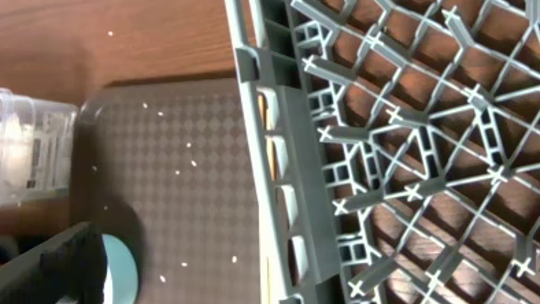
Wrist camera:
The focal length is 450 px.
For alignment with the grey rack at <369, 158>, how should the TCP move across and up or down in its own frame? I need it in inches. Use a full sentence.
Aligning the claw with the grey rack at <369, 158> in the end effector's frame takes 1.3 inches to the right and 5.4 inches down.
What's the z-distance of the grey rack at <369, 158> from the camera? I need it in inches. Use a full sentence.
The grey rack at <369, 158> lies at roughly 15.0 inches from the camera.
